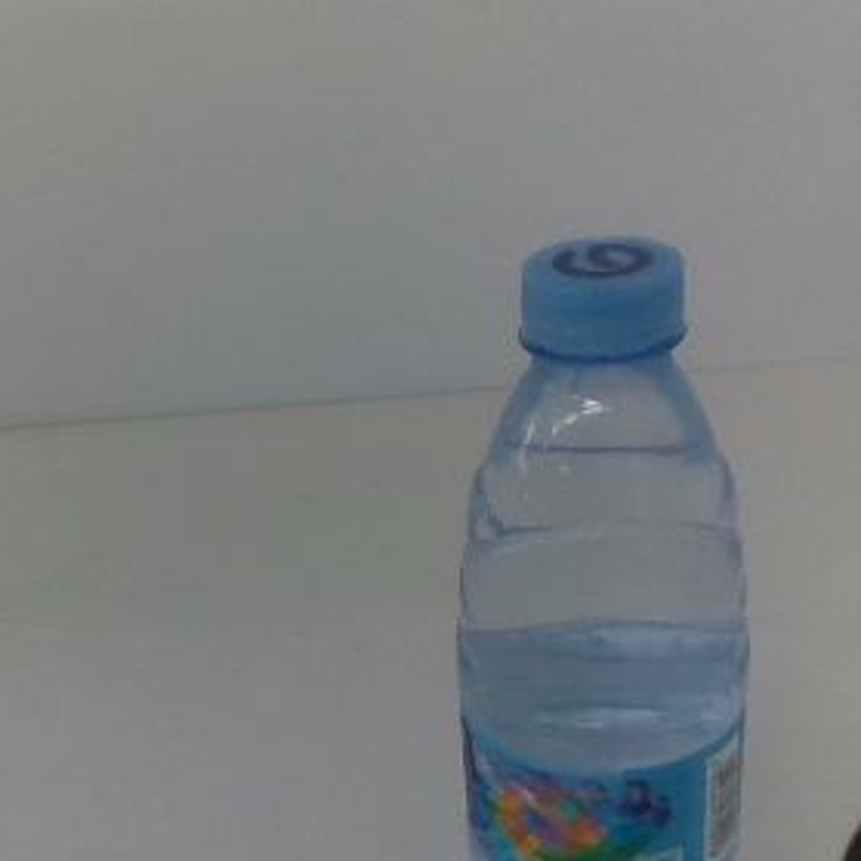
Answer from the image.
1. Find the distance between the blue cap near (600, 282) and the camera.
25.2 cm
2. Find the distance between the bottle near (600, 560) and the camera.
28.0 cm
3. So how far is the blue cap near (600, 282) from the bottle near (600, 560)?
5.8 cm
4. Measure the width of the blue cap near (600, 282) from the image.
2.9 cm
